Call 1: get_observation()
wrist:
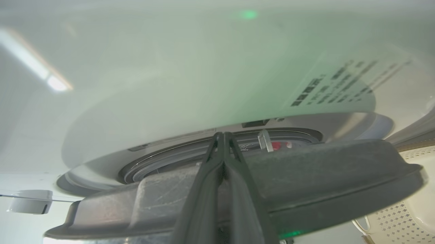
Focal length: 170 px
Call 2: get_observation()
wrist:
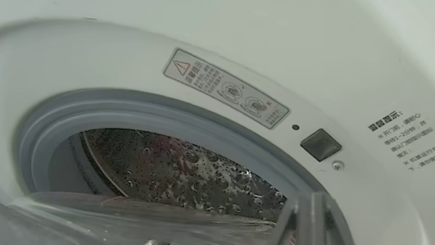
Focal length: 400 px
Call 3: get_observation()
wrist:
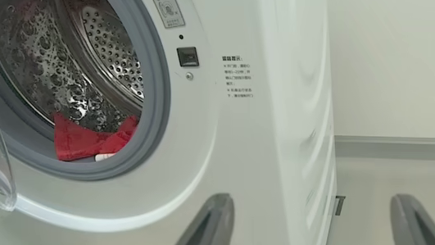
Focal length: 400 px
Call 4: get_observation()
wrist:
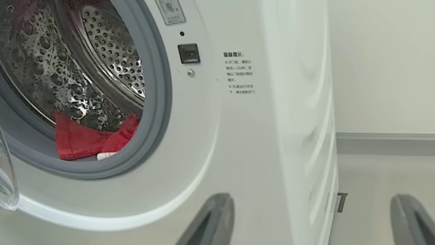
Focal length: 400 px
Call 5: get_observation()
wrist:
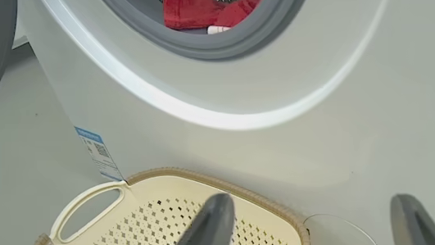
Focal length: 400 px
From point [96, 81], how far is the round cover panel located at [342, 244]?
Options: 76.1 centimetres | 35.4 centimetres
35.4 centimetres
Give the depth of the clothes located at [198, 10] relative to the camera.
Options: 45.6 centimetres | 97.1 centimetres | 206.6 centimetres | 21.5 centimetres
45.6 centimetres
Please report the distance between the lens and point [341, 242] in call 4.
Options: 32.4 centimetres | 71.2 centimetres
71.2 centimetres
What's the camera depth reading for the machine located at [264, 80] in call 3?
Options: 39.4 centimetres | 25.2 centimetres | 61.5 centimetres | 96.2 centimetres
39.4 centimetres
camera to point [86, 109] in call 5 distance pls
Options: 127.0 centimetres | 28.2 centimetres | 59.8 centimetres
59.8 centimetres
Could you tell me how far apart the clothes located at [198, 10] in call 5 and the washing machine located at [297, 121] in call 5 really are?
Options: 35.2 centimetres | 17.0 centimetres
17.0 centimetres
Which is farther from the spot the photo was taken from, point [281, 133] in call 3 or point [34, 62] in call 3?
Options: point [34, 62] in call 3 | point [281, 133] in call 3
point [34, 62] in call 3
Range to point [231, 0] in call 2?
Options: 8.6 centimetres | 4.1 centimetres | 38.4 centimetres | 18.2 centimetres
18.2 centimetres
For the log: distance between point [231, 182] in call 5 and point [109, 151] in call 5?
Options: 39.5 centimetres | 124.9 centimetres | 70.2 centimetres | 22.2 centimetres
22.2 centimetres
